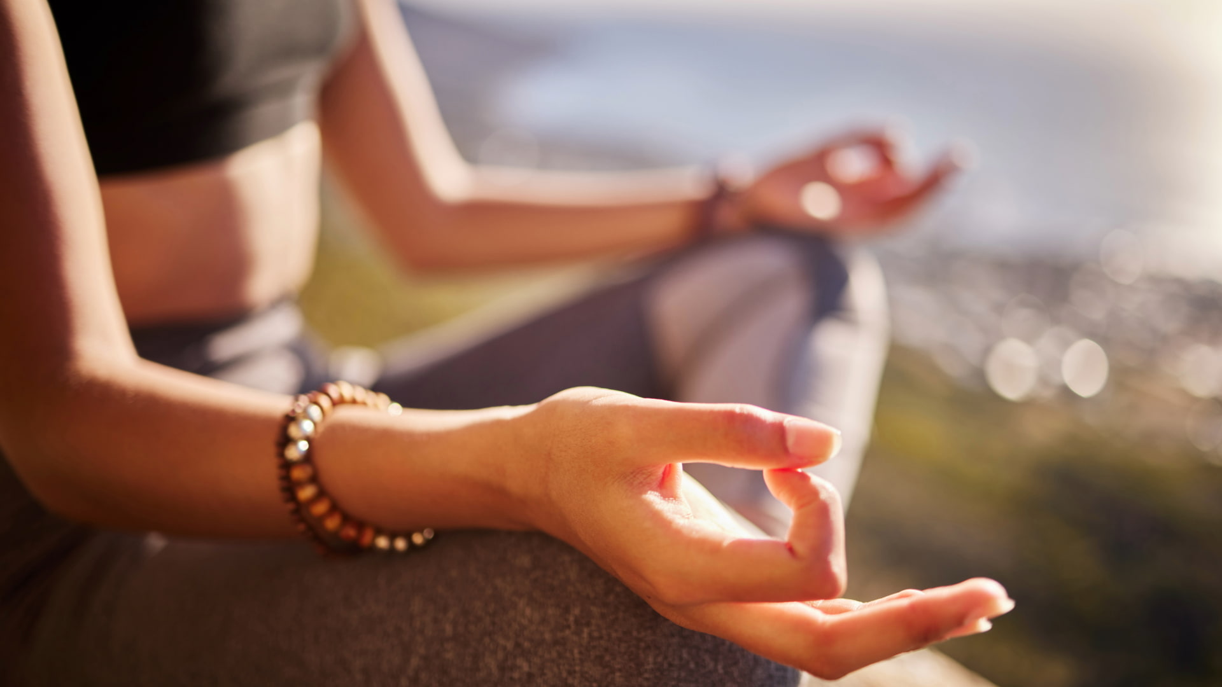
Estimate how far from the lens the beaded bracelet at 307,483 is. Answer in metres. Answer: Around 0.293 metres.
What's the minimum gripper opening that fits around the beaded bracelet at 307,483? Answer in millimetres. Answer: It measures about 63 millimetres.
